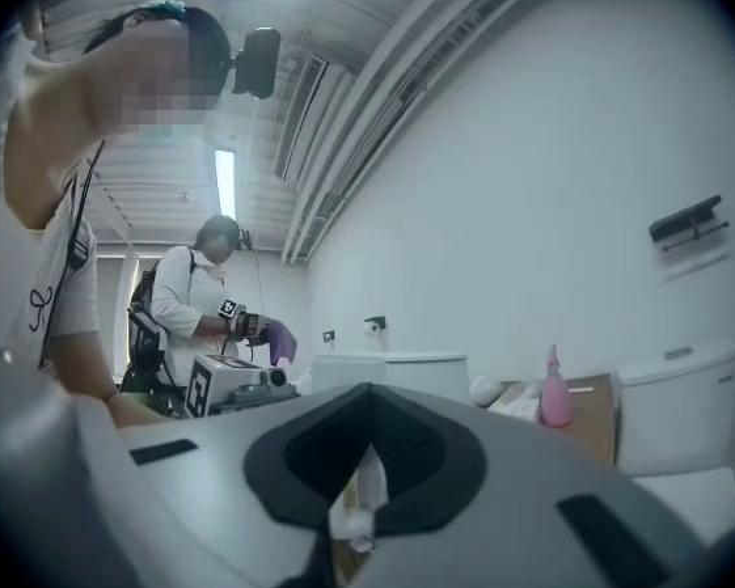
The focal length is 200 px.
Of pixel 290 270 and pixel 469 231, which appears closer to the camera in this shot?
pixel 469 231

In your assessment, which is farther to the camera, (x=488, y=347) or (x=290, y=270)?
(x=290, y=270)

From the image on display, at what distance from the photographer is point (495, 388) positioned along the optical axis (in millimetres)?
606

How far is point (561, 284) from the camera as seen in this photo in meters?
0.535

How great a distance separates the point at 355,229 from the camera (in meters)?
1.927

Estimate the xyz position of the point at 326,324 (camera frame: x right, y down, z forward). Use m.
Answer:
(-0.534, 0.395, 2.568)

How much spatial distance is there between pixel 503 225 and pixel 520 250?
0.140m

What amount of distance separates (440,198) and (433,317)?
2.297 ft

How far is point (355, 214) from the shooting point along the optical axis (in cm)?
194.3

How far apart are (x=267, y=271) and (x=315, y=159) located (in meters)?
2.239

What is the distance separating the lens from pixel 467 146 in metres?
0.845

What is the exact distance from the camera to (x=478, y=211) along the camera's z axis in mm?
831

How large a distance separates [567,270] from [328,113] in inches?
69.98

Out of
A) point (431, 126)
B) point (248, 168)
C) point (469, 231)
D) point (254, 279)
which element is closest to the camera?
point (469, 231)

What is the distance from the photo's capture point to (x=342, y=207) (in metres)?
2.215

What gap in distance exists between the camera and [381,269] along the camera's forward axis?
1.541 metres

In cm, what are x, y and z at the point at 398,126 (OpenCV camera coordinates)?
(21.6, -126.6, 121.0)

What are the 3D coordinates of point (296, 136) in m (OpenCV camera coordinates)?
(-0.601, -1.280, 1.331)

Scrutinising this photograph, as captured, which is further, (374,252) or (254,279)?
(254,279)

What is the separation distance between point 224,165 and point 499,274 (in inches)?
87.09

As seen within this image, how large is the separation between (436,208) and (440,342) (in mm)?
776

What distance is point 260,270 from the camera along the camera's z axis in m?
3.197

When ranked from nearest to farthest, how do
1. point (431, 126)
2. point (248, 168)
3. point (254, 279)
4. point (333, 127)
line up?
point (431, 126), point (333, 127), point (248, 168), point (254, 279)
